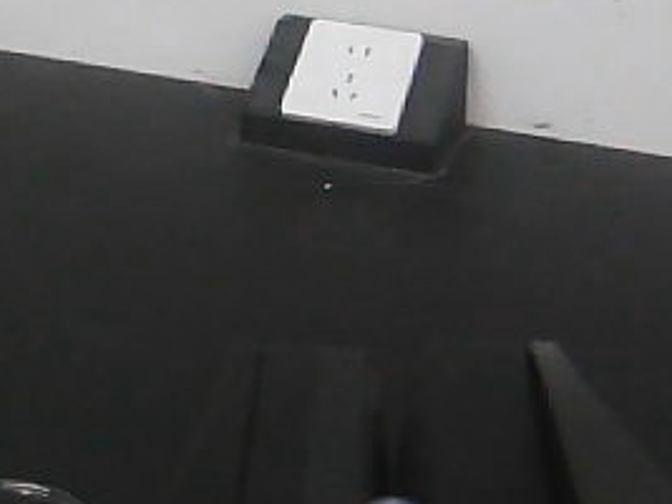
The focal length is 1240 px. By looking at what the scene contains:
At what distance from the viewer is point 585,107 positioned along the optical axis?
0.88 meters

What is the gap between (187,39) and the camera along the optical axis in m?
0.95

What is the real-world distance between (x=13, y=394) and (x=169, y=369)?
0.248 ft

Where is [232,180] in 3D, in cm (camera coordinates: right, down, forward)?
(-6.8, -4.8, 82.5)

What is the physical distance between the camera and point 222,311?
2.276 ft

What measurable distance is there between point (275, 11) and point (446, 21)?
0.13 metres

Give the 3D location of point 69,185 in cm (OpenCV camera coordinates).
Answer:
(-17.2, -4.4, 81.3)

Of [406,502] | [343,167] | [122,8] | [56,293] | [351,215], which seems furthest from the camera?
[122,8]

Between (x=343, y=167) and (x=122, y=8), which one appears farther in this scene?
(x=122, y=8)

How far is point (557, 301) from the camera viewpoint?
2.315 ft

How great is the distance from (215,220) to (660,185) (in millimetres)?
300

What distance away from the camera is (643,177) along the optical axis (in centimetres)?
84.2

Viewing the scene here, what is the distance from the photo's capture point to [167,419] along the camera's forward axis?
2.010 ft

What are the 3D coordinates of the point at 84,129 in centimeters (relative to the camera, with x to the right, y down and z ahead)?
(-17.8, -8.7, 88.6)

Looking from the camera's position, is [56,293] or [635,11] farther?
[635,11]

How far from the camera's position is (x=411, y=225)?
0.78 metres

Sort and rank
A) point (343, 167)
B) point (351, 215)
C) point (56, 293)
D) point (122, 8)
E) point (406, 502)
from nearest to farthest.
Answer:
point (406, 502) < point (56, 293) < point (351, 215) < point (343, 167) < point (122, 8)

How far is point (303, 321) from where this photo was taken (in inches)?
26.98

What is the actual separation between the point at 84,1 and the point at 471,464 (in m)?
0.91

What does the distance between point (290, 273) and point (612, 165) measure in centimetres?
26.4

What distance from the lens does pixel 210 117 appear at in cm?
90.7

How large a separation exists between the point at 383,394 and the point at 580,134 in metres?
0.81

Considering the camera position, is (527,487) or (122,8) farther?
(122,8)
